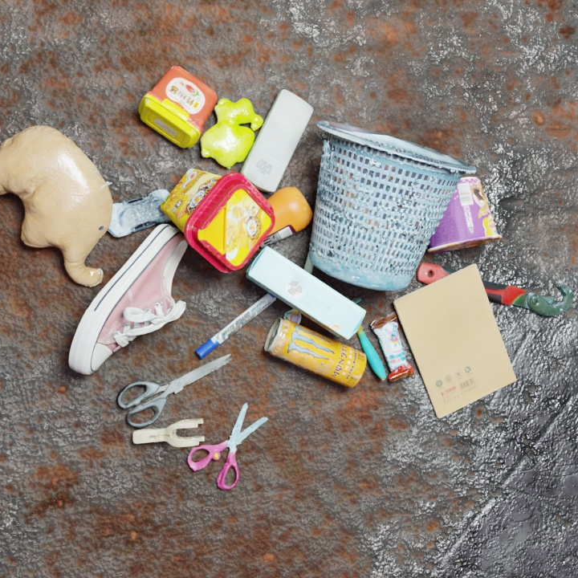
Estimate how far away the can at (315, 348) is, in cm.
109.4
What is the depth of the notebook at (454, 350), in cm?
116.1
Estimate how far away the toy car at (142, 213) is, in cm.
104.2
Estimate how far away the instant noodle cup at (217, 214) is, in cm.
101.0
